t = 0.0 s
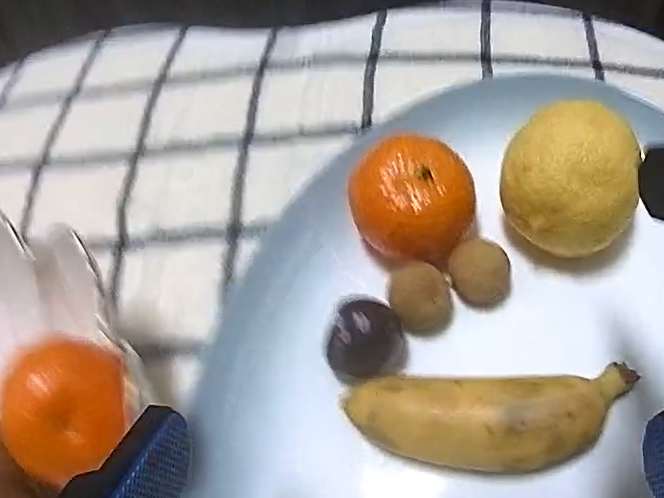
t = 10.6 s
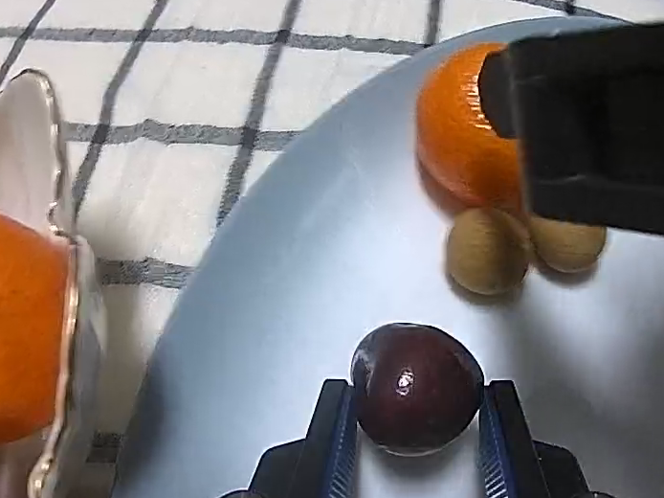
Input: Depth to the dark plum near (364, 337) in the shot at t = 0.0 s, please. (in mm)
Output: The dark plum near (364, 337) in the shot at t = 0.0 s sits about 191 mm away.
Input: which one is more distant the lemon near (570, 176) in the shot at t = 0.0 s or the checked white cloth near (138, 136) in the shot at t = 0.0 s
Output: That's the checked white cloth.
